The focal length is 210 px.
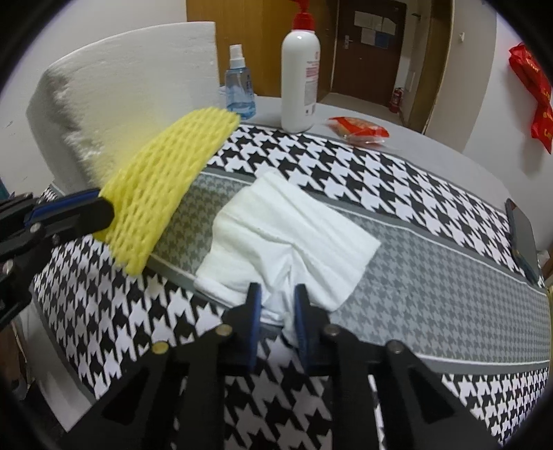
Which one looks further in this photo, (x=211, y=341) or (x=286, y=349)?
(x=286, y=349)

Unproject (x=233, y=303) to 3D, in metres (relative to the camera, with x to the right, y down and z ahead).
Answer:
(-0.026, 0.041, 0.122)

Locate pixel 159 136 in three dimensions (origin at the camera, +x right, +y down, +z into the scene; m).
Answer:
(-0.075, -0.063, 0.109)

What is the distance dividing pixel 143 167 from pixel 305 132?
0.743ft

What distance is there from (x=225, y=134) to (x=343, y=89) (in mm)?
3779

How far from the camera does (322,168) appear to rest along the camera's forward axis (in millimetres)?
211

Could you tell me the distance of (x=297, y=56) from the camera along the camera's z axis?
6.96 inches

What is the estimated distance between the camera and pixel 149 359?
0.056 m

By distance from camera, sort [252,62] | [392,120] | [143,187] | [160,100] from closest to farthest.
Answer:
[143,187]
[160,100]
[252,62]
[392,120]

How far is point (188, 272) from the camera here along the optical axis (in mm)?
138

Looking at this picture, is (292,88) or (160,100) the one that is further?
(292,88)

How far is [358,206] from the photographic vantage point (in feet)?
0.581

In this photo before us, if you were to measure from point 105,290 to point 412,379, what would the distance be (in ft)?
0.656

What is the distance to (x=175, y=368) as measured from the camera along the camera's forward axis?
6.1cm

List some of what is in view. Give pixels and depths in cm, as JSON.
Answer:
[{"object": "folded white cloth", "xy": [293, 228], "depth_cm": 13.8}, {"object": "small blue spray bottle", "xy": [239, 89], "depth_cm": 26.6}]

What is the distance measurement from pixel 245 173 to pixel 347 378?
0.638ft

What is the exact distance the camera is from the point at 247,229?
138 mm

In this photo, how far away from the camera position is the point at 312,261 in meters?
0.129
